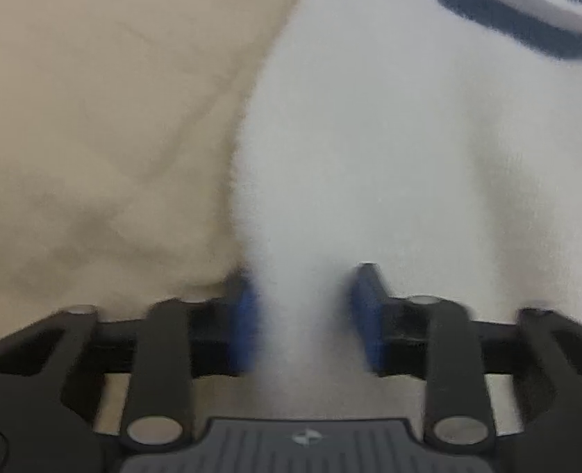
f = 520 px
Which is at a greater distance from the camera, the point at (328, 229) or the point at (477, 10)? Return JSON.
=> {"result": "point at (477, 10)"}
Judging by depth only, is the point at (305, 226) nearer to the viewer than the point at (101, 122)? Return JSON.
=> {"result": true}
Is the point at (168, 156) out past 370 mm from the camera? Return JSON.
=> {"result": false}
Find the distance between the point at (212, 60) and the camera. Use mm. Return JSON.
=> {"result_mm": 218}
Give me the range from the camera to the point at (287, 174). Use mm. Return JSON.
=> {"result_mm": 171}
